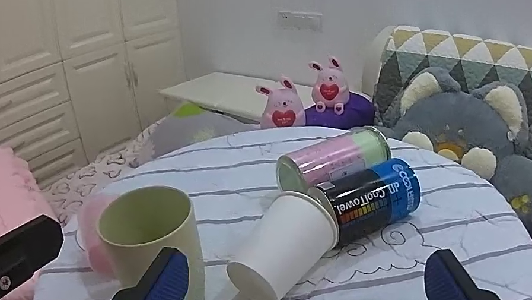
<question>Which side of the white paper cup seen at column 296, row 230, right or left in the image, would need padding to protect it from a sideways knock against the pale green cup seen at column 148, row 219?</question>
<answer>left</answer>
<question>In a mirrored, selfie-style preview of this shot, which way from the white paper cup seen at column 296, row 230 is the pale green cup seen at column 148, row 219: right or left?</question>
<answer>right</answer>
